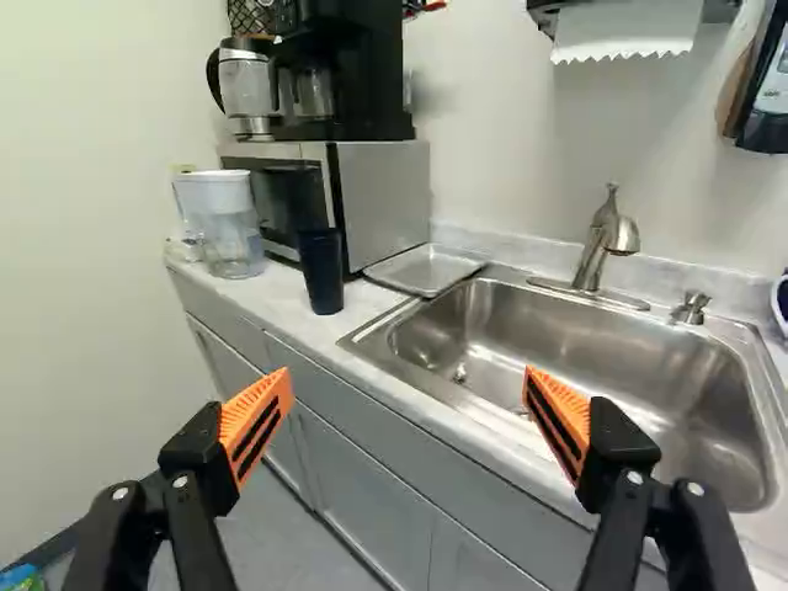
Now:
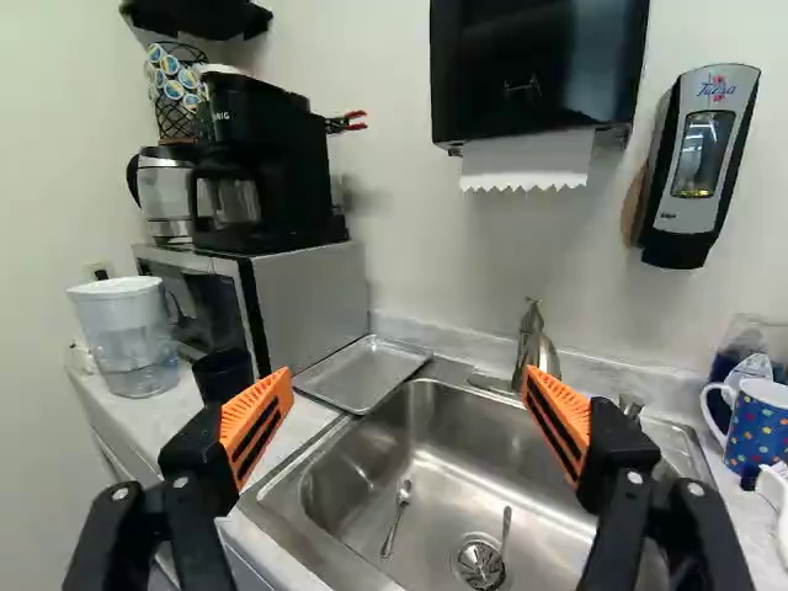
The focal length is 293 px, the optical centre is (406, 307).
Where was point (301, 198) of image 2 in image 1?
[377, 87]
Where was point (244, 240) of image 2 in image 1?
[326, 127]
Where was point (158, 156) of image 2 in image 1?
[238, 48]
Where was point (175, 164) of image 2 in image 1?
[254, 56]
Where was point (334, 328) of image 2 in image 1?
[399, 229]
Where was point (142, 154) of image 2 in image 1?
[222, 47]
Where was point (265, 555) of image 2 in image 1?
[367, 374]
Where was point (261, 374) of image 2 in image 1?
[341, 259]
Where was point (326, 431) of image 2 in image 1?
[402, 306]
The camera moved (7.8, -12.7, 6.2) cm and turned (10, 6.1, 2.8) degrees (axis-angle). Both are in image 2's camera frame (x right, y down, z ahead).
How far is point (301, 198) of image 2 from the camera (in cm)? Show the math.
Match in image 1: (377, 87)
Lens distortion: small
Without the rotation = (377, 87) rotated by (-10, -6.1, -2.8) degrees = (341, 158)
Disparity in x = 341 - 301 = 40 px
Pixels from centre = 341 - 406 = -65 px
Depth = (focal length × move right - pixels from centre × move ahead) / disparity = (293 × 7.8 - (-65) × 6.2) / 40 = (2285.4 - (-403)) / 40 = 2688.4 / 40 = 67.2 cm
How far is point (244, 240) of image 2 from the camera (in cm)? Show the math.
Match in image 1: (326, 127)
Lens distortion: small
Without the rotation = (326, 127) rotated by (-10, -6.1, -2.8) degrees = (293, 191)
Disparity in x = 293 - 244 = 49 px
Pixels from centre = 293 - 406 = -113 px
Depth = (focal length × move right - pixels from centre × move ahead) / disparity = (293 × 7.8 - (-113) × 6.2) / 49 = (2285.4 - (-700.6)) / 49 = 2986 / 49 = 60.9 cm
